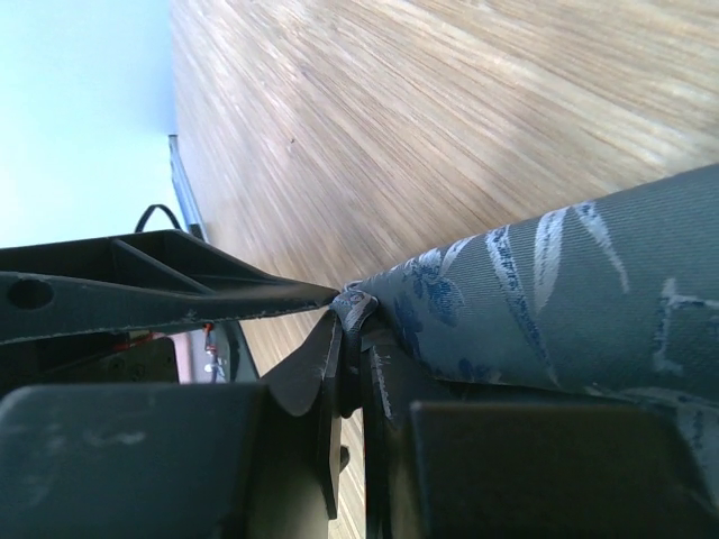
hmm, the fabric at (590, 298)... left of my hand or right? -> Pretty sure it's right.
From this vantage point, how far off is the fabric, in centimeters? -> 7.1 centimetres, roughly.
